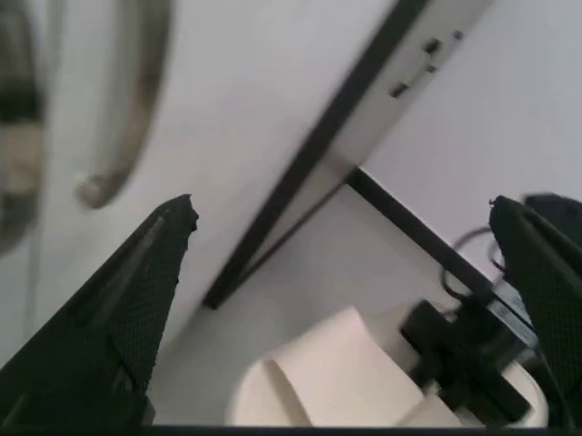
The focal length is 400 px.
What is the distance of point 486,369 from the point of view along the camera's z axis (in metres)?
0.270

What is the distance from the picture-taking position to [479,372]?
27.0cm

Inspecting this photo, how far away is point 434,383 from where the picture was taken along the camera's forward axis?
0.285 metres

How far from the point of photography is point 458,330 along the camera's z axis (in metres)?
0.291

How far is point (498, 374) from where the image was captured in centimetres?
27.1

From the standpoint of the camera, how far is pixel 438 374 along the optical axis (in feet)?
0.935

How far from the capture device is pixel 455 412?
0.900ft

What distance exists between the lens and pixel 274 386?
28.4 cm

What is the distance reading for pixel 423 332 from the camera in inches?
11.91
